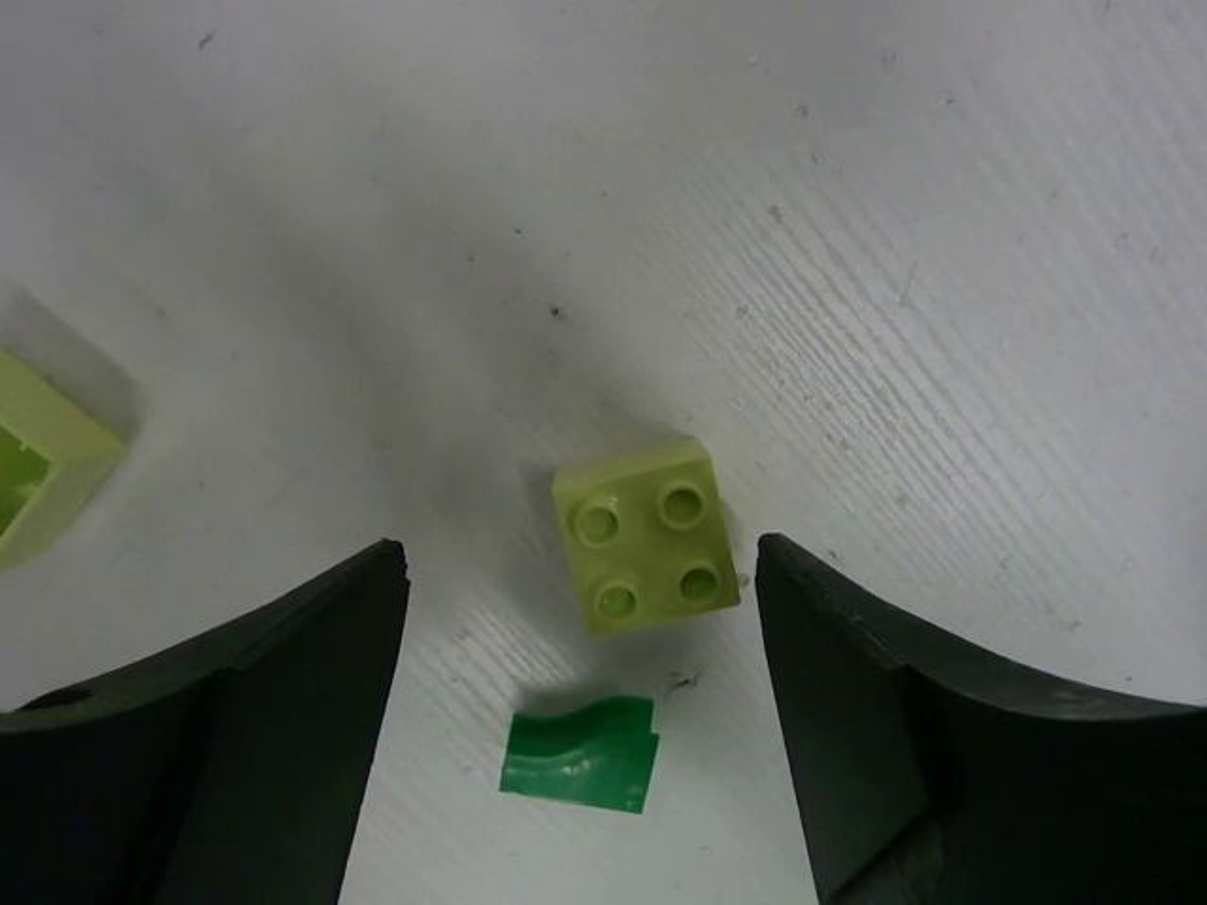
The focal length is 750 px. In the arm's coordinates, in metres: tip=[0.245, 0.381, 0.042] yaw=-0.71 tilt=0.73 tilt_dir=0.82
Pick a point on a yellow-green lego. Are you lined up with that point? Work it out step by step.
Yellow-green lego: pixel (644, 532)
Where the gripper would land, going straight down: (581, 554)
Offset right in the picture ≈ 0.012 m
Offset up in the picture ≈ 0.005 m
Picture right, in the arm's axes = (cos(yaw), sin(yaw)) = (cos(-0.71), sin(-0.71)) = (0.758, -0.652)
Picture up, in the arm's axes = (-sin(yaw), cos(yaw)) = (0.652, 0.758)
Move = offset right × picture right + offset up × picture up = 0.012 × (0.758, -0.652) + 0.005 × (0.652, 0.758) = (0.012, -0.004) m
Goal = tip + move = (0.245, 0.381) + (0.012, -0.004) = (0.257, 0.377) m
Length of the move = √(0.012² + (-0.004)²) = 0.013 m
Lined up (within 0.02 m)? 0.013 < 0.02, so yes
